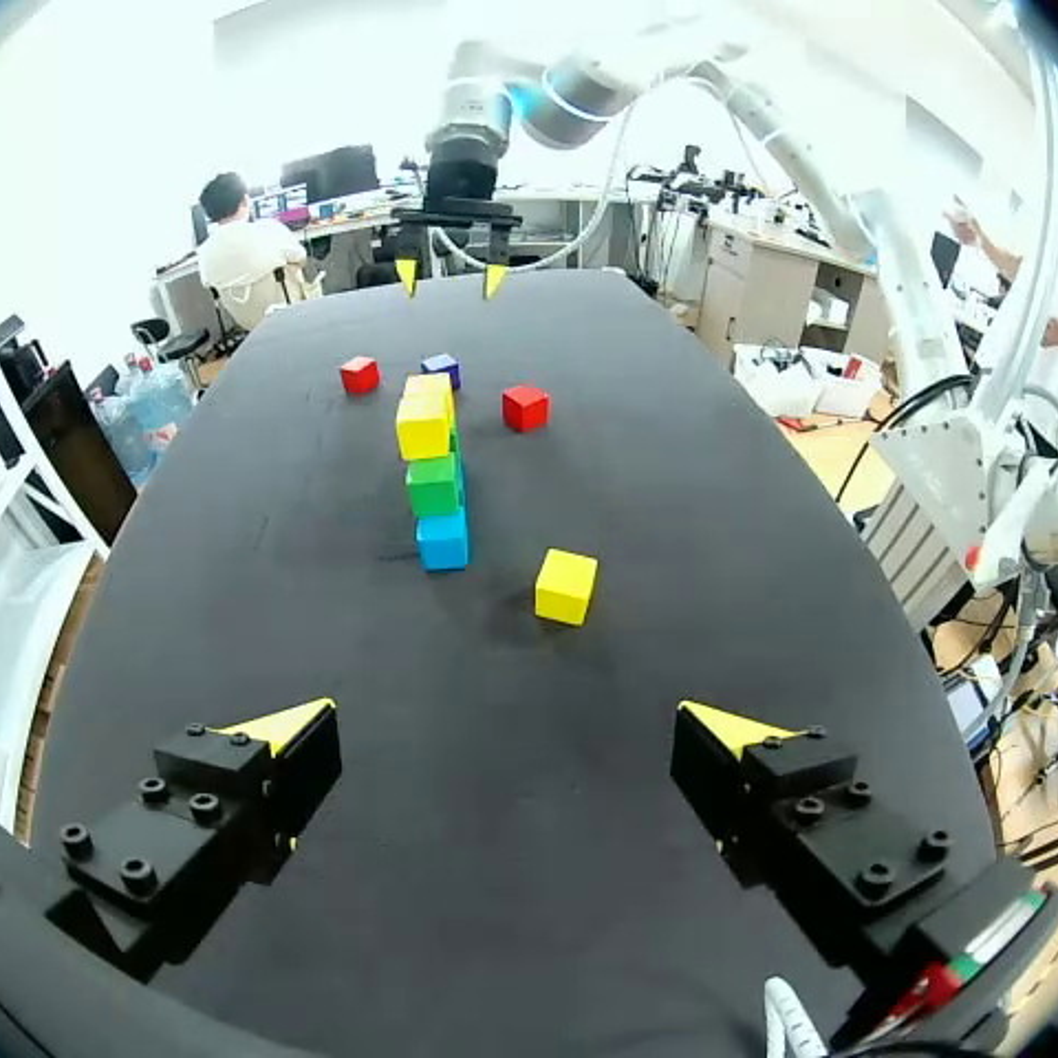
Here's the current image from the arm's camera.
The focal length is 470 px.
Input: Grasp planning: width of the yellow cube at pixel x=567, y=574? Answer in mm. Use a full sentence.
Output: The breadth of the yellow cube at pixel x=567, y=574 is about 34mm.
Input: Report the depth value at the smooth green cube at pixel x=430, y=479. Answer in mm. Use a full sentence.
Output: Relative to the camera, the smooth green cube at pixel x=430, y=479 sits at a depth of 287mm.
